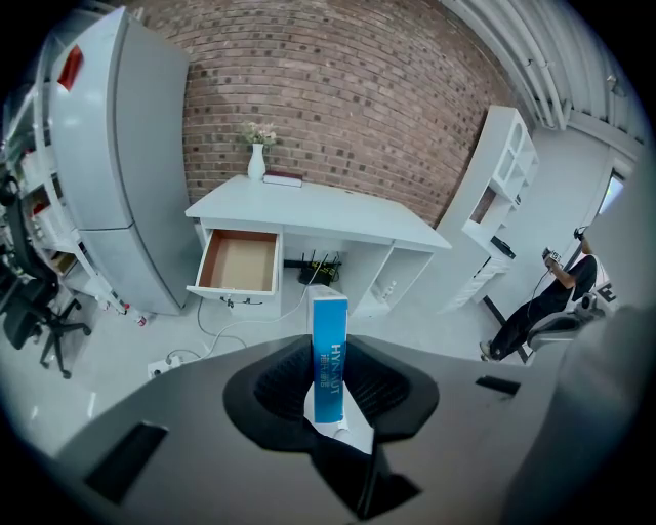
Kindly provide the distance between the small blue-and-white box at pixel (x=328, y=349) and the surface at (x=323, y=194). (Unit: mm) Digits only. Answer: 877
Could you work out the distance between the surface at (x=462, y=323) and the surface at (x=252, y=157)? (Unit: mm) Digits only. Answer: 2326
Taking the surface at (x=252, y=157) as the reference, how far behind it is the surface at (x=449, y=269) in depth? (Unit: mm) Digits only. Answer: 496
